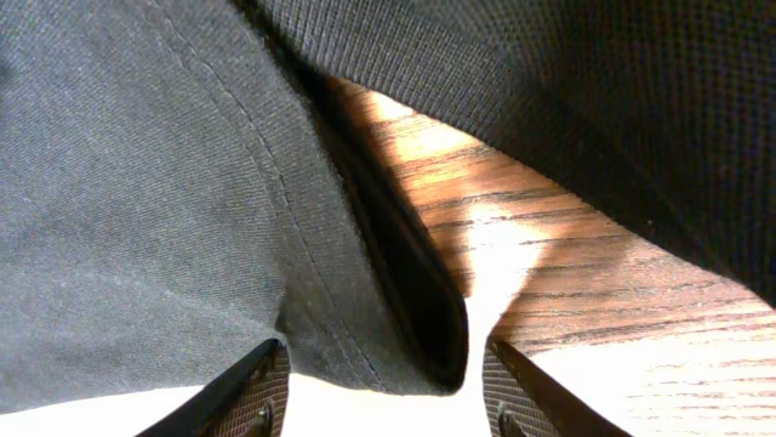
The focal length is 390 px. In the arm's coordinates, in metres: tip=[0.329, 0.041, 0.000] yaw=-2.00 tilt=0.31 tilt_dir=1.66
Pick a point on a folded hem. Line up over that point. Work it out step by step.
Folded hem: at (388, 305)
Spot straight below the gripper: (383, 361)
Offset right in the image ≈ 0.003 m
Offset up in the image ≈ 0.025 m
Image right, in the arm's axes = (cos(yaw), sin(yaw)) = (cos(-2.00), sin(-2.00)) = (-0.416, -0.909)
Image up, in the arm's axes = (-sin(yaw), cos(yaw)) = (0.909, -0.416)
Move = offset right * image right + offset up * image up = 0.003 * (-0.416, -0.909) + 0.025 * (0.909, -0.416) = (0.021, -0.013) m
Goal = tip + move = (0.329, 0.041) + (0.021, -0.013) = (0.350, 0.028) m
Distance to move = sqrt(0.021^2 + (-0.013)^2) = 0.025 m
Lined up to begin with (within 0.02 m)? 0.025 >= 0.02, so no
